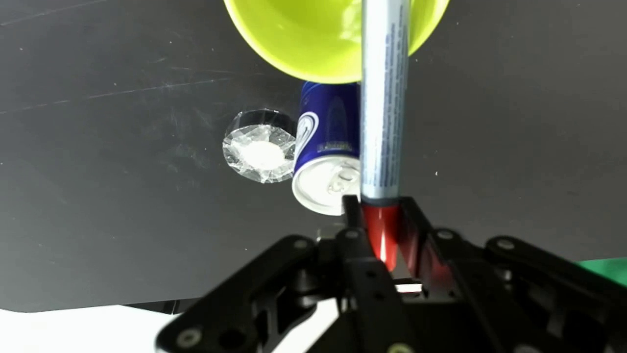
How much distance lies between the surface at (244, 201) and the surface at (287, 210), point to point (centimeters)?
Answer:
approx. 5 centimetres
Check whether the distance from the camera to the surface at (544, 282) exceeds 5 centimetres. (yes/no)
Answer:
yes
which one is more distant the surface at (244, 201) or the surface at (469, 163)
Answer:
the surface at (244, 201)
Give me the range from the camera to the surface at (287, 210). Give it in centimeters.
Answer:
approx. 40 centimetres
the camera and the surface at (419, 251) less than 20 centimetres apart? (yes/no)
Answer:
yes
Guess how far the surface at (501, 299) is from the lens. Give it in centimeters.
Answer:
approx. 9 centimetres
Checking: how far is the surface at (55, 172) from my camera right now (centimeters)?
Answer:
approx. 37 centimetres
